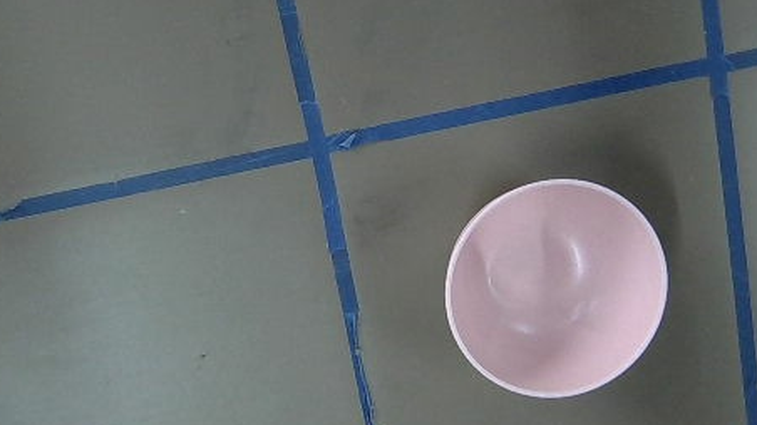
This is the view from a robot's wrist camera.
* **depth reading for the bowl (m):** 0.463
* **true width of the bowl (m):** 0.118
